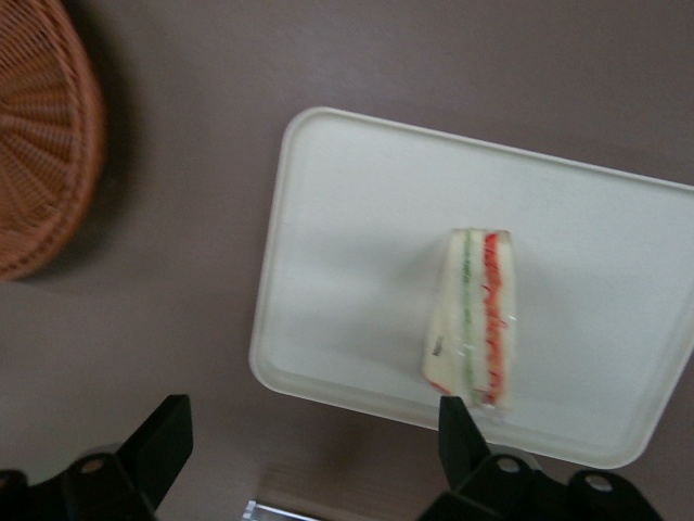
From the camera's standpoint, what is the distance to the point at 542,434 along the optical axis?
1.320 feet

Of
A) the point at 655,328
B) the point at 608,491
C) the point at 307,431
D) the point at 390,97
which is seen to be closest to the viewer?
the point at 608,491

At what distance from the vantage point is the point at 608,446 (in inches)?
15.67

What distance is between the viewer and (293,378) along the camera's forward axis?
0.41 meters

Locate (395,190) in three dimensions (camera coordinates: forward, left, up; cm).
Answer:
(35.7, -3.8, 6.4)

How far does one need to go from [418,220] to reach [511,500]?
0.29 m

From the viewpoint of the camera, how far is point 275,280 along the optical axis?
389 mm

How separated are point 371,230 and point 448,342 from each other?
0.398ft

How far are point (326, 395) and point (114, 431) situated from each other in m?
0.24

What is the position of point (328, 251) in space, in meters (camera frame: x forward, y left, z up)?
(0.377, 0.020, 0.013)

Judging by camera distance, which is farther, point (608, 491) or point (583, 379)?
point (583, 379)

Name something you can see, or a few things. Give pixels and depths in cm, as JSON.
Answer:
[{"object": "reddish-brown wicker basket", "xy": [37, 162], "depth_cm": 37.3}, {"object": "cream tray", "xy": [358, 271], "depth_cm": 37.9}, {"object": "sandwich", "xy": [476, 319], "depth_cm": 36.1}]

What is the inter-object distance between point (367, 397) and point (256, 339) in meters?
0.12

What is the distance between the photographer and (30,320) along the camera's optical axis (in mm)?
430

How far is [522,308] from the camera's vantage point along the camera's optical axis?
0.37 meters

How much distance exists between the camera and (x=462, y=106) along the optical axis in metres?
0.34

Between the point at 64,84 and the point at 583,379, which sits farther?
the point at 583,379

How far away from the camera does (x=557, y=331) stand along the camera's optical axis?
0.37 meters
